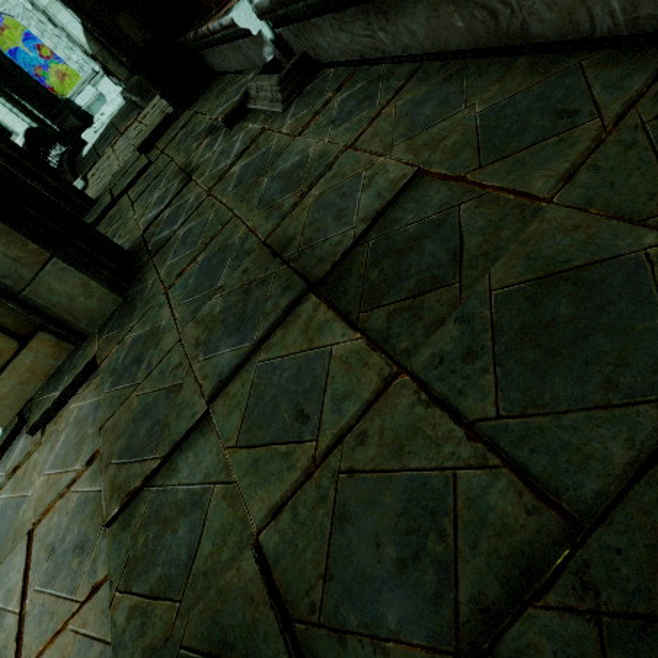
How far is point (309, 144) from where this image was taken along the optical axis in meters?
3.25

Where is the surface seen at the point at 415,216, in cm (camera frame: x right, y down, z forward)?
(40, -54, 215)

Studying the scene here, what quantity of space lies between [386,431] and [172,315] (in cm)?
213

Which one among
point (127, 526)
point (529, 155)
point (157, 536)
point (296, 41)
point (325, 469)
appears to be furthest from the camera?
point (296, 41)

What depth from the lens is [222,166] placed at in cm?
430

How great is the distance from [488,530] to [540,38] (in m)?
2.08

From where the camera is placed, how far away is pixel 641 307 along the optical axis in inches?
49.9

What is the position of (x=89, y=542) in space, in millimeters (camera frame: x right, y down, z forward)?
(-1283, 1125, 2592)

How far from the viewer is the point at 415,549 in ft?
4.50

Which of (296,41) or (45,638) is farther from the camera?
(296,41)

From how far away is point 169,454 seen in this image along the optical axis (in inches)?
94.2

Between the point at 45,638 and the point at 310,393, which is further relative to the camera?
the point at 45,638

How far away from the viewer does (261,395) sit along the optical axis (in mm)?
2133

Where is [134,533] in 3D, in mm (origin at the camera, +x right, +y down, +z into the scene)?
(-912, 944, 2270)

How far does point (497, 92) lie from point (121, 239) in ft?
15.0

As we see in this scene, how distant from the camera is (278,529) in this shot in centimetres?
171

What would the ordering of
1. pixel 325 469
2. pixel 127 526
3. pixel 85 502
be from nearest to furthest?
pixel 325 469 → pixel 127 526 → pixel 85 502

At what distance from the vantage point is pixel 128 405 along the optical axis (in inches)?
116

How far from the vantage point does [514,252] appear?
1.62m

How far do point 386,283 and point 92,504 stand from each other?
215 cm

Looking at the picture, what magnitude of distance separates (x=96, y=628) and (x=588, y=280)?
248 centimetres

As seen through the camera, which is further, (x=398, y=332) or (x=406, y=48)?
(x=406, y=48)

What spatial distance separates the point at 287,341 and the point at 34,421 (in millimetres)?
2876
